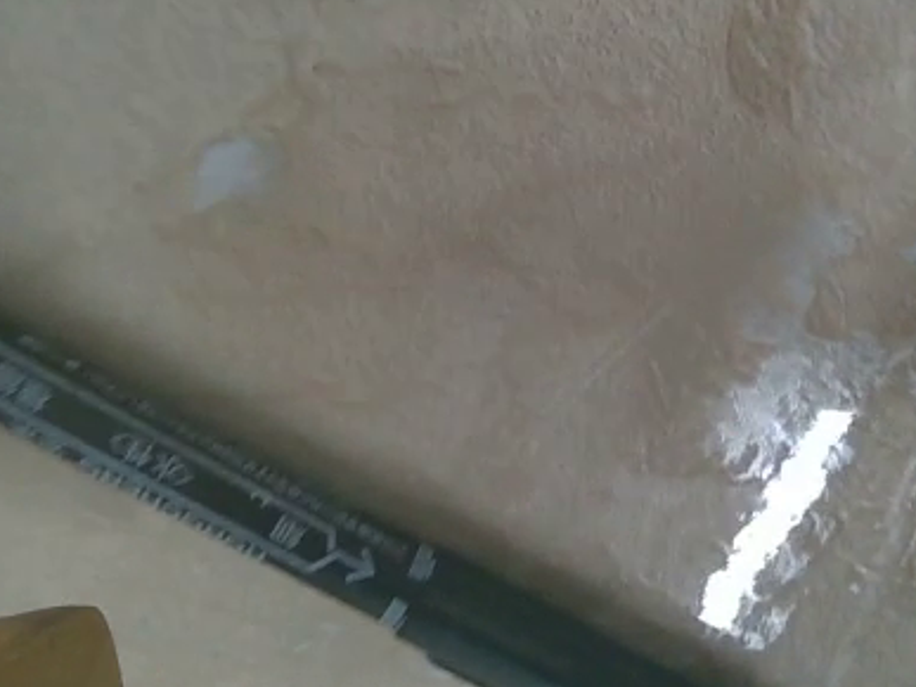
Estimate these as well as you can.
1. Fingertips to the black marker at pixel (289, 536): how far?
About 0.031 m.
